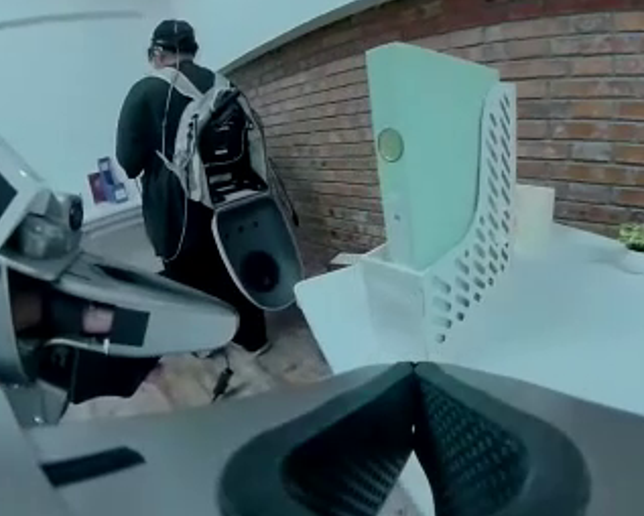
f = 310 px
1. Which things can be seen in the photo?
There is a person with a backpack, a green binder in a white holder, a white table, a brick wall, a plant and gripper parts.
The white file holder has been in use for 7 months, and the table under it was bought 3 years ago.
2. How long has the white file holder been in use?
7 months
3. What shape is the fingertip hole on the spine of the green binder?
The hole on the binder's spine is round.
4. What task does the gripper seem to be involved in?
Handling a binder at a file holder
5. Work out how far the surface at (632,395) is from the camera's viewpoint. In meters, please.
Roughly 0.197 meters
